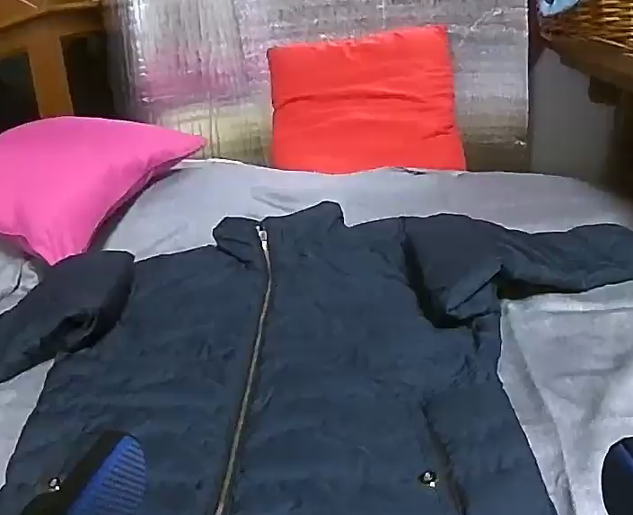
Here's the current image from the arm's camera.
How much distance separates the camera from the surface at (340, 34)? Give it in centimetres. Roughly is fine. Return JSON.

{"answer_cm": 119}

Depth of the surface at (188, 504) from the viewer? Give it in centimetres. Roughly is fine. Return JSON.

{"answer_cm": 37}

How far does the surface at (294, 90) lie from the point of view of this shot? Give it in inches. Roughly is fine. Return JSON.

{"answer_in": 46}

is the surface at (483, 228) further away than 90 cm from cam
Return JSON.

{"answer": false}

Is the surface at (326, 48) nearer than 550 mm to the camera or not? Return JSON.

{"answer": false}

